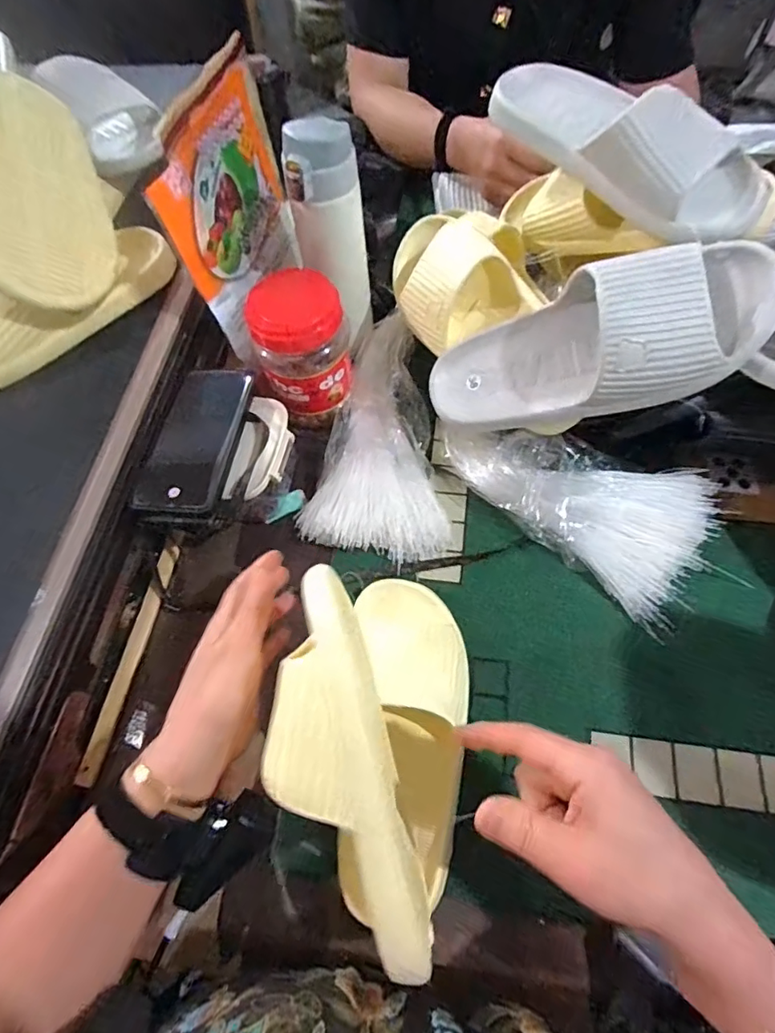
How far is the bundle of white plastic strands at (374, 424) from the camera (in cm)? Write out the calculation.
Opposite edges: (391, 313), (439, 558)
True size parallel to the image plane ≈ 25.0 cm
Apparent size = √((439 − 391)² + (558 − 313)²) = 250 px
Focal length ≈ 530 px
Distance from the camera = focal length × true size ÷ apparent size = 530 × 25.0 ÷ 250 = 53.0 cm
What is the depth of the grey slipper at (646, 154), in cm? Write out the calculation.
Opposite edges: (519, 66), (759, 235)
True size parallel to the image plane ≈ 24.7 cm
Apparent size = √((759 − 519)² + (235 − 66)²) = 294 px
Distance from the camera = focal length × true size ÷ apparent size = 530 × 24.7 ÷ 294 = 44.5 cm
